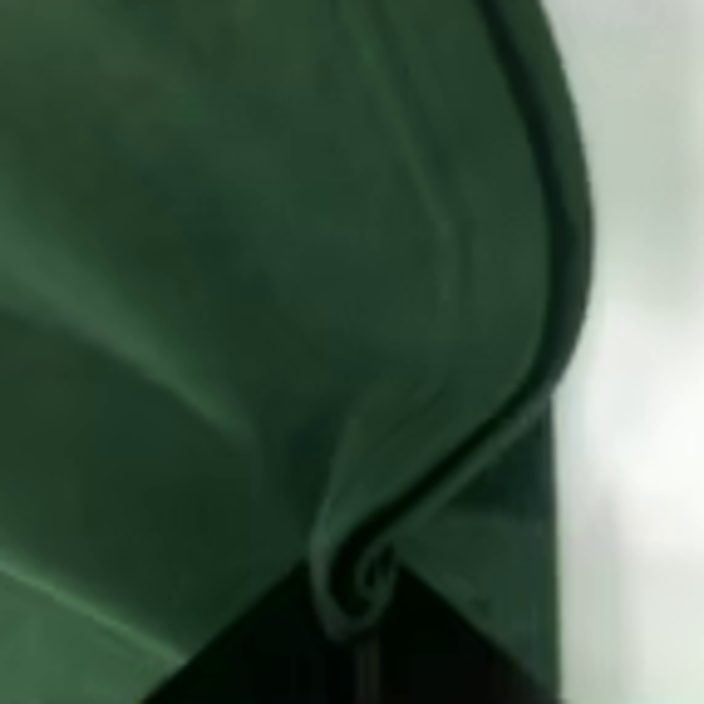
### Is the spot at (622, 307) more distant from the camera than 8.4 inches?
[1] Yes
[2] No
2

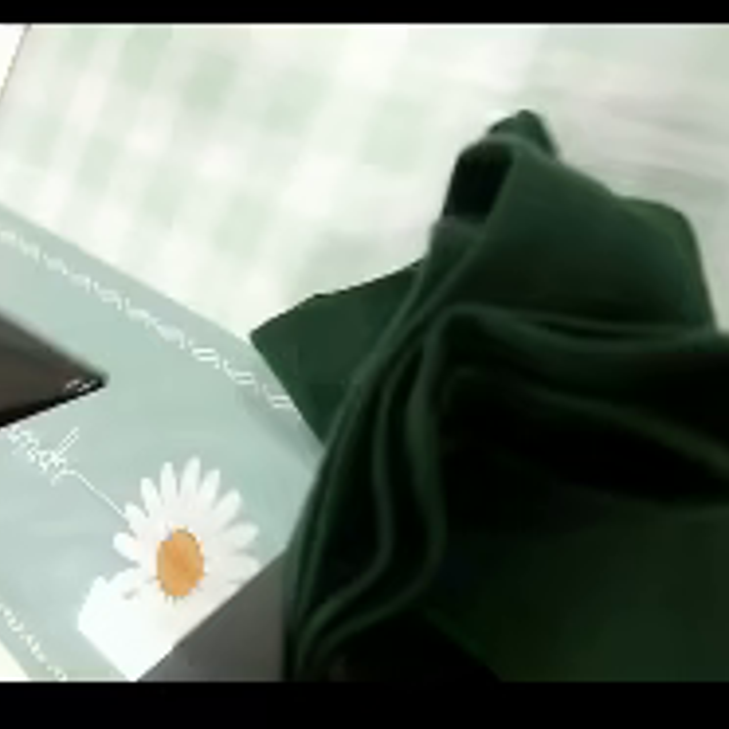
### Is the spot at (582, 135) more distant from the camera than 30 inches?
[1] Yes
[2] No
2

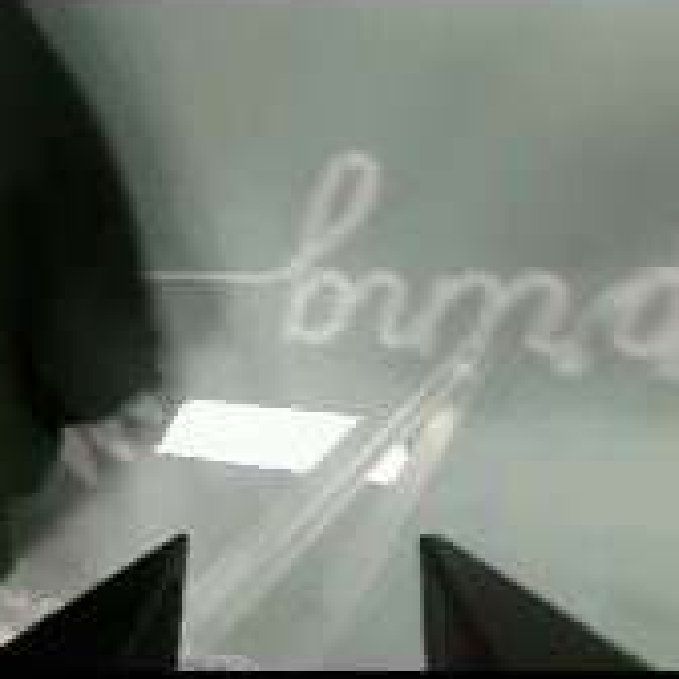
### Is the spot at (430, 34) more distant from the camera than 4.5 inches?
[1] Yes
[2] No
1

